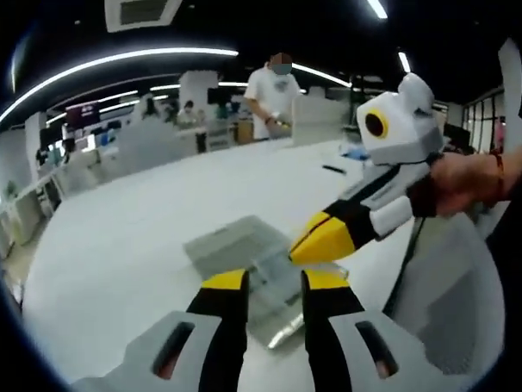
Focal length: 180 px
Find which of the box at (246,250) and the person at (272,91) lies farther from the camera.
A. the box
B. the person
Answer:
B. the person
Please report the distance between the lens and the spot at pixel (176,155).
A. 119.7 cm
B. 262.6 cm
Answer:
A. 119.7 cm
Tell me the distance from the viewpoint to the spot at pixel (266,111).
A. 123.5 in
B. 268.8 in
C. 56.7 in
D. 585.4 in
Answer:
C. 56.7 in
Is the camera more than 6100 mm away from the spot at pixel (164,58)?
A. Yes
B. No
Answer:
B. No
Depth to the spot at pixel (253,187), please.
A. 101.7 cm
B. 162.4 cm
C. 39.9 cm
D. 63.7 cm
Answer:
D. 63.7 cm
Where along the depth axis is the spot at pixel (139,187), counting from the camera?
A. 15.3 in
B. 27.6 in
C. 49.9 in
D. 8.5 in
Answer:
B. 27.6 in
